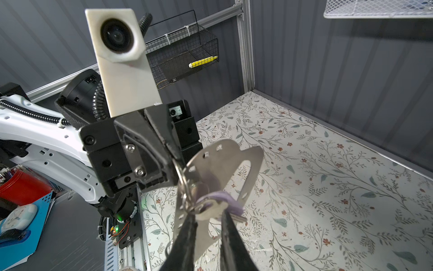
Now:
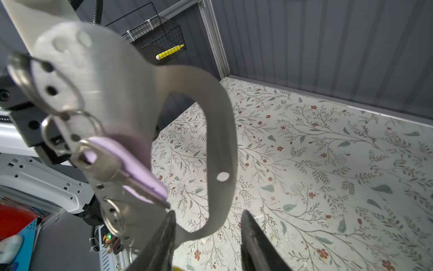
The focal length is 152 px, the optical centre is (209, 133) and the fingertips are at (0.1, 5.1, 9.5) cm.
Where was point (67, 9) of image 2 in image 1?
[145, 61]
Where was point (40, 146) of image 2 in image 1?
[108, 181]
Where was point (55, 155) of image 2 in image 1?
[116, 187]
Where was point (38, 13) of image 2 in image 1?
[120, 65]
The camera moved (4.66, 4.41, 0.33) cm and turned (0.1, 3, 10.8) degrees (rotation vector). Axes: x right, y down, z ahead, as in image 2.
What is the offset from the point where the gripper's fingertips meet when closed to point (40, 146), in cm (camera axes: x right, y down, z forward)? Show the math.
Same point in image 1: (108, 181)
Lens distortion: small
Without the rotation = (108, 181) rotated by (-0.1, -3, -10.8) degrees = (107, 203)
Parallax in x = 107 - 40 = 67 px
Pixels from centre = 107 - 209 = -102 px
Depth = (focal length × move right - pixels from centre × move ahead) / parallax = (152 × 4.66 - (-102) × 0.33) / 67 = (708.32 - (-33.66)) / 67 = 741.98 / 67 = 11.1 cm
Right of the camera = (x - centre x) × depth / focal length = (40 - 209) × 11.1 / 152 = -12.3 cm
Down from the camera = (y - centre y) × depth / focal length = (146 - 133) × 11.1 / 152 = 0.9 cm
Offset = (right, down, depth) - fingertips = (-12.3, 0.9, 11.1) - (0.1, 5.1, 9.5) = (-12.4, -4.2, 1.6) cm
Between the fingers? no
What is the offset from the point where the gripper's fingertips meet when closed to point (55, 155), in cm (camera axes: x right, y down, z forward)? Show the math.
Same point in image 1: (116, 187)
Lens distortion: small
Without the rotation = (116, 187) rotated by (-0.1, -3, -10.8) degrees = (117, 207)
Parallax in x = 117 - 55 = 62 px
Pixels from centre = 117 - 209 = -92 px
Depth = (focal length × move right - pixels from centre × move ahead) / parallax = (152 × 4.66 - (-92) × 0.33) / 62 = (708.32 - (-30.36)) / 62 = 738.68 / 62 = 11.9 cm
Right of the camera = (x - centre x) × depth / focal length = (55 - 209) × 11.9 / 152 = -12.1 cm
Down from the camera = (y - centre y) × depth / focal length = (155 - 133) × 11.9 / 152 = 1.7 cm
Offset = (right, down, depth) - fingertips = (-12.1, 1.7, 11.9) - (0.1, 5.1, 9.5) = (-12.2, -3.4, 2.4) cm
Between the fingers? no
